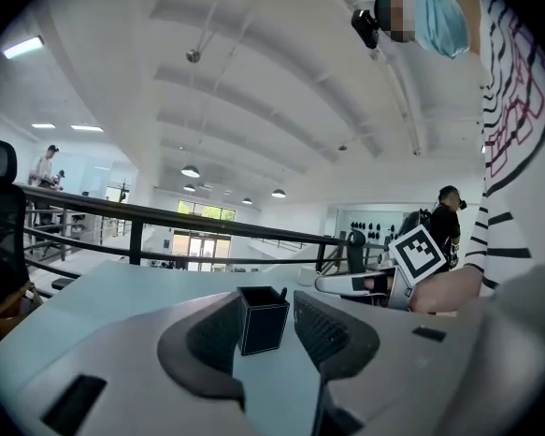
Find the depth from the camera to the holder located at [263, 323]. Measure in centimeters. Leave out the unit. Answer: 23.3
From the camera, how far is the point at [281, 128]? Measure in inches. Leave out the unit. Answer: 143.8
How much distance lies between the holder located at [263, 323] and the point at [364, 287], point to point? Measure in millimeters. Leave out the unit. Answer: 193
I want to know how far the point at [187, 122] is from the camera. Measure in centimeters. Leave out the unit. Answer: 353.4
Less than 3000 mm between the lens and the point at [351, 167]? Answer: nope
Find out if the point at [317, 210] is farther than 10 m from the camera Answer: nope
